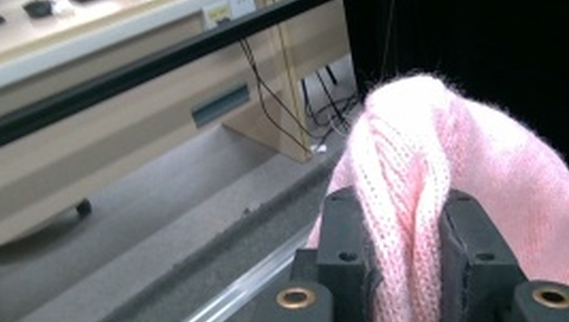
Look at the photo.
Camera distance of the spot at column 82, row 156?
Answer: 1.29 m
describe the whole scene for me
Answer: A black gripper in the foreground is pinching a piece of soft pink knitted material. Behind it there's light wood-toned furniture with cables hanging near it, above a grey floor. The upper right of the background is very dark.
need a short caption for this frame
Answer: Gripper holding pink knit fabric
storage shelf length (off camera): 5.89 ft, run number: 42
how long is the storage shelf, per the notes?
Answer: The storage shelf is 5.89 ft long.
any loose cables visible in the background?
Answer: Yes, there are dark cables hanging down by the furniture.
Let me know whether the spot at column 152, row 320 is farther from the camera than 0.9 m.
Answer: Yep
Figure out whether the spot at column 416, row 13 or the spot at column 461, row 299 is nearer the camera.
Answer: The spot at column 461, row 299
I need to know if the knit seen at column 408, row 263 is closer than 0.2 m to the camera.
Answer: Yep
